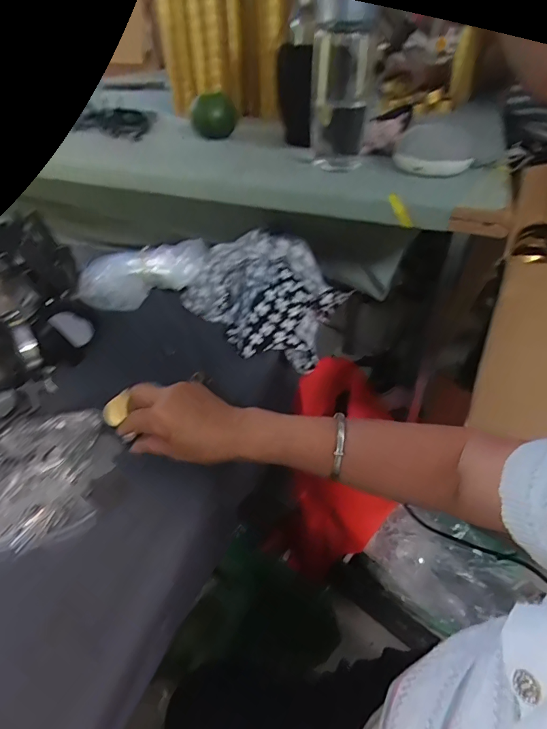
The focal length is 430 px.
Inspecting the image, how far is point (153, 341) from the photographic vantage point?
58.6 centimetres

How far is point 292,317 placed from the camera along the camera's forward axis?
1.800 feet

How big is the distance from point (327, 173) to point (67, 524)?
0.502 meters

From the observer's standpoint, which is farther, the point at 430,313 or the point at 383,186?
the point at 430,313

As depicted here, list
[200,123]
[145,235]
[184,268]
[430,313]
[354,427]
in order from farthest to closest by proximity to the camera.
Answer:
[430,313], [145,235], [200,123], [184,268], [354,427]

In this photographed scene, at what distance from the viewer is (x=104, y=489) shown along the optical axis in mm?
400

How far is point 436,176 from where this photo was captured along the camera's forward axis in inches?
20.99

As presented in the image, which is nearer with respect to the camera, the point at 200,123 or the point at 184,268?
the point at 184,268

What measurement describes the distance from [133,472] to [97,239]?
0.626 m

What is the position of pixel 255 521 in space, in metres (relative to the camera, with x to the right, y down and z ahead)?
(-0.035, 0.304, 0.818)

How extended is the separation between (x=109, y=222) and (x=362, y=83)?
48.1 centimetres

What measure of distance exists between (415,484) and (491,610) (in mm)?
449

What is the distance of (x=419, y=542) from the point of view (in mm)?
728

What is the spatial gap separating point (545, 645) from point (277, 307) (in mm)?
415

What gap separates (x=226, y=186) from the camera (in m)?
0.585

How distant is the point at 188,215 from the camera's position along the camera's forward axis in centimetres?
63.9

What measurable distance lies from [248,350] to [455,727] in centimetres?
41.9

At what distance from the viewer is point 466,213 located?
0.453 metres

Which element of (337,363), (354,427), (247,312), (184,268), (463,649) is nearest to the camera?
(463,649)

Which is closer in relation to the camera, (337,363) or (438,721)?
(438,721)

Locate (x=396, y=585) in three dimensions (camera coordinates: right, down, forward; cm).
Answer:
(20.3, 36.5, 69.0)

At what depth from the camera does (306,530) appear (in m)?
0.823

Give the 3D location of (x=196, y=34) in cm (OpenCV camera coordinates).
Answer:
(-13.1, -56.4, 76.1)
